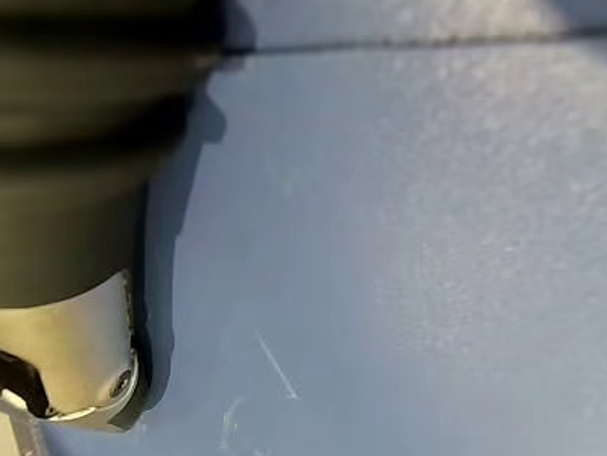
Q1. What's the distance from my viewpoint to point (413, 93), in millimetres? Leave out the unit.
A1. 89

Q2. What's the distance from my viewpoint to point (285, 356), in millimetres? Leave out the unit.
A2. 96

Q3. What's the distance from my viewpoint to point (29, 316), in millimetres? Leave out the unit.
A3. 88

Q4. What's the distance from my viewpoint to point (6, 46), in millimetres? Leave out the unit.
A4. 73

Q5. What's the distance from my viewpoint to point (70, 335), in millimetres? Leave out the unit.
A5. 94

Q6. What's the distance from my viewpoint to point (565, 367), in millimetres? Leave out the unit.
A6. 100

